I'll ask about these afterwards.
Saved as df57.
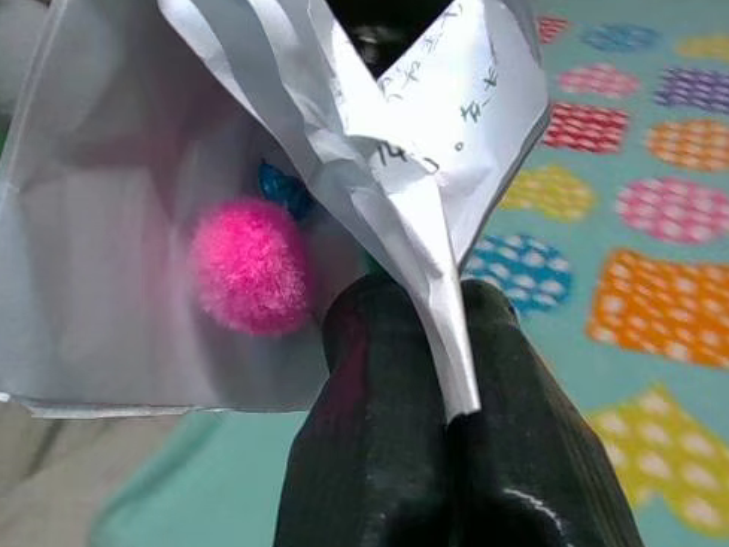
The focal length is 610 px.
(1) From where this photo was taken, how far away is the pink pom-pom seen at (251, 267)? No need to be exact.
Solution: 96 millimeters.
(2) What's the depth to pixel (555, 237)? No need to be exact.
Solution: 646 millimeters.
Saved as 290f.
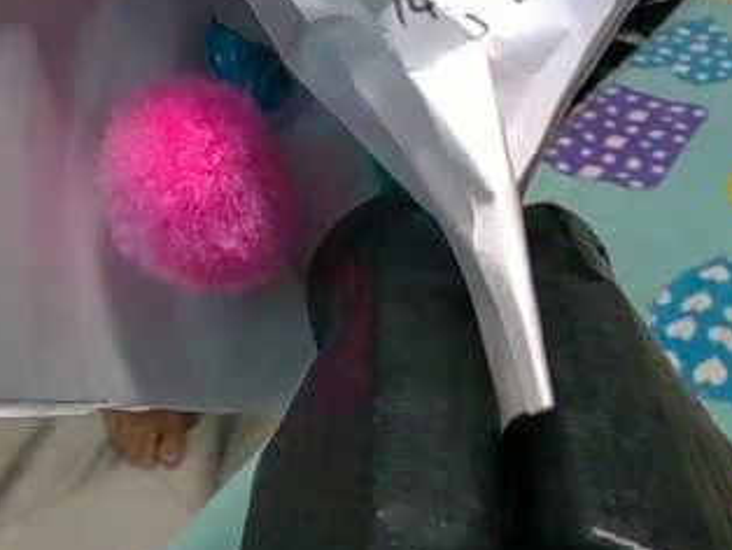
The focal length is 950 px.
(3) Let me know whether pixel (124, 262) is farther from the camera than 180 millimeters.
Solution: No.
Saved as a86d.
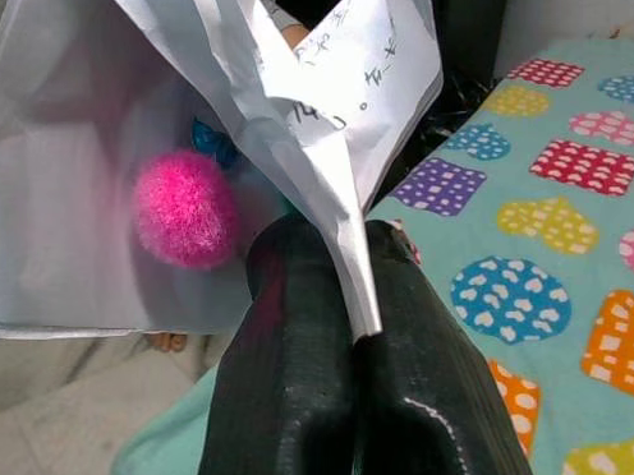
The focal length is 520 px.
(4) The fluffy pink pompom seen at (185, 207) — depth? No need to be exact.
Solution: 96 millimeters.
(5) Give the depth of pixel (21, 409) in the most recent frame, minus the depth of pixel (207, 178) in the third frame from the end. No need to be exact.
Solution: 797 millimeters.
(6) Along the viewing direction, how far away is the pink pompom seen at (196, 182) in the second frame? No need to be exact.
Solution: 99 millimeters.
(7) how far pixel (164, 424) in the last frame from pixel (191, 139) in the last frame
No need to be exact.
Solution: 410 millimeters.
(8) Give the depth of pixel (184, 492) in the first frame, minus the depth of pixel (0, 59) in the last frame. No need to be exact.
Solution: 378 millimeters.
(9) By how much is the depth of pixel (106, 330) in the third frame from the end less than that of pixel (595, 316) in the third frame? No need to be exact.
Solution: 467 millimeters.
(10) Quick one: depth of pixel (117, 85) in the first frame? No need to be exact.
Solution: 85 millimeters.
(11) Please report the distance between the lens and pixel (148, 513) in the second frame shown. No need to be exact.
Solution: 983 millimeters.
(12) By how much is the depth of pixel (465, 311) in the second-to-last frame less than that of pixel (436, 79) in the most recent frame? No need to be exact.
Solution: 43 millimeters.
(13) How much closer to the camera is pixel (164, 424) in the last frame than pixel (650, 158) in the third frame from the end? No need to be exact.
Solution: 300 millimeters.
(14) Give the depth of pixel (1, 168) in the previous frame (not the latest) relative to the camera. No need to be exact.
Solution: 95 millimeters.
